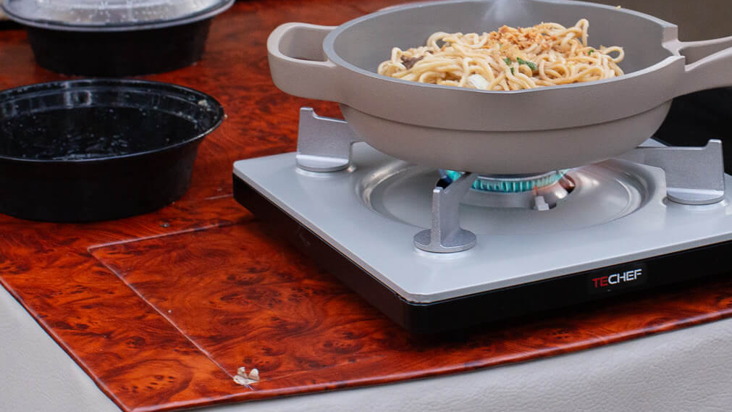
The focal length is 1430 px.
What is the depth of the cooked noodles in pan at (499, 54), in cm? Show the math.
Endpoints: (377, 71), (622, 48)
Physical size ≈ 21.3 cm
Apparent size = √((622 - 377)² + (71 - 48)²) = 246 px
Distance = focal length · physical size / apparent size = 1430 · 21.3 / 246 = 123.8 cm
